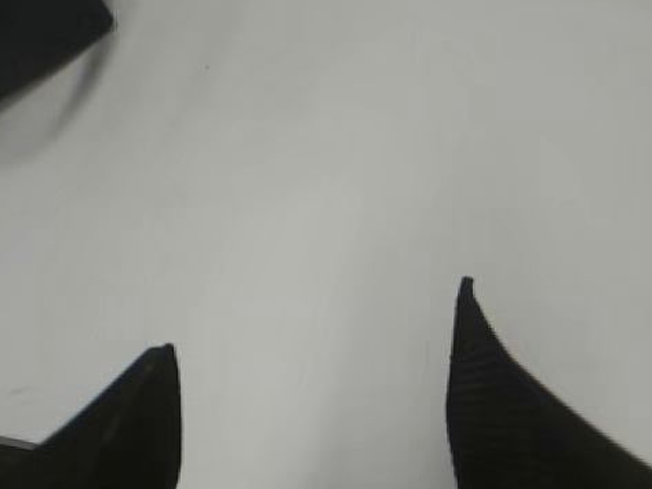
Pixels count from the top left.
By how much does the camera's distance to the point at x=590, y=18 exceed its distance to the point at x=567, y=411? Approximately 42.3cm
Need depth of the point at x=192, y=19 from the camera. Approximately 51.2cm
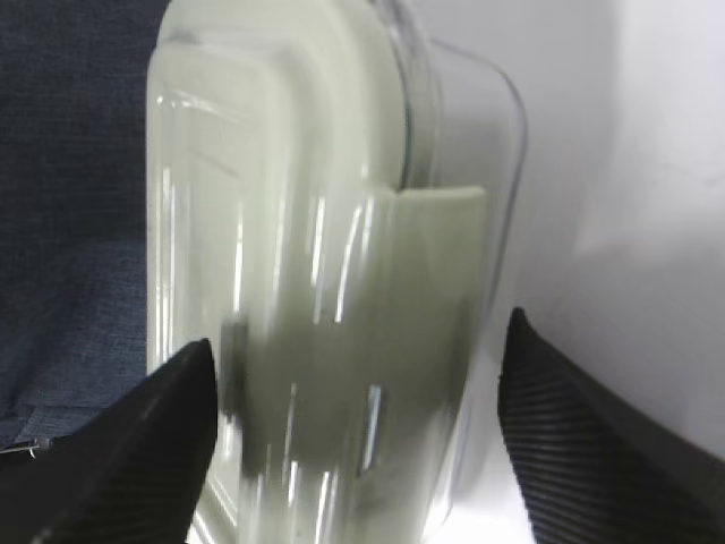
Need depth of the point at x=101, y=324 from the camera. Approximately 21.9cm
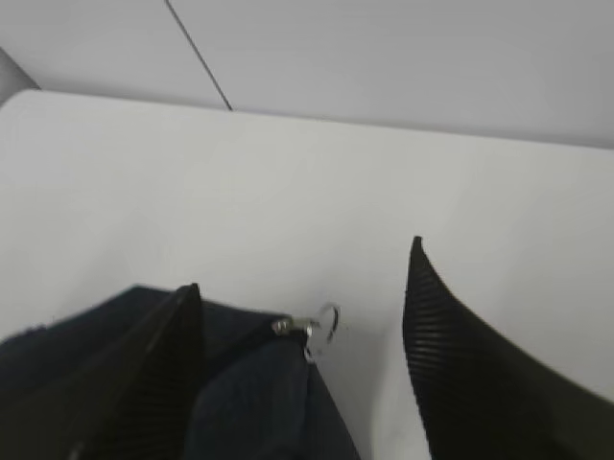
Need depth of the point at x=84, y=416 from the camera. Approximately 6.6cm
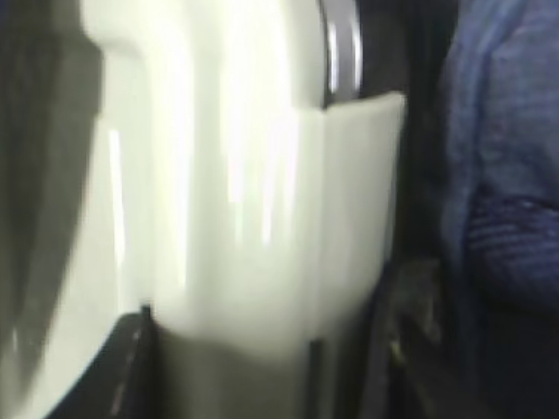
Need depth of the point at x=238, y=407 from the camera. Approximately 10.0cm
